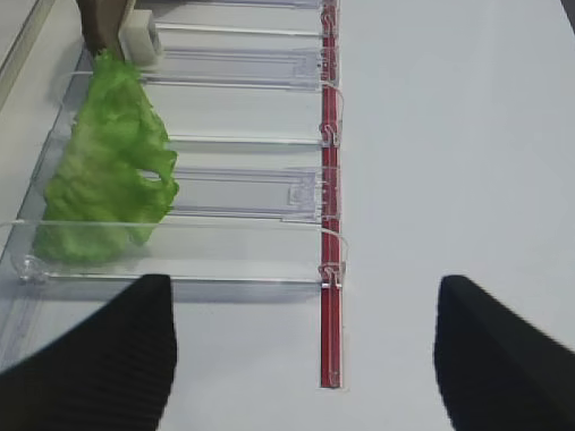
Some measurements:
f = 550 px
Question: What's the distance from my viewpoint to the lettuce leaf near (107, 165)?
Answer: roughly 29.0 cm

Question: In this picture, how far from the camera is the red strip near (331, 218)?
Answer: roughly 33.9 cm

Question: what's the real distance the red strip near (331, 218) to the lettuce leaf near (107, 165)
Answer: roughly 13.3 cm

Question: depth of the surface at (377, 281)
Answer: roughly 31.5 cm

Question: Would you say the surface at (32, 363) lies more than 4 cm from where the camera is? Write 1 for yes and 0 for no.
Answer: 1

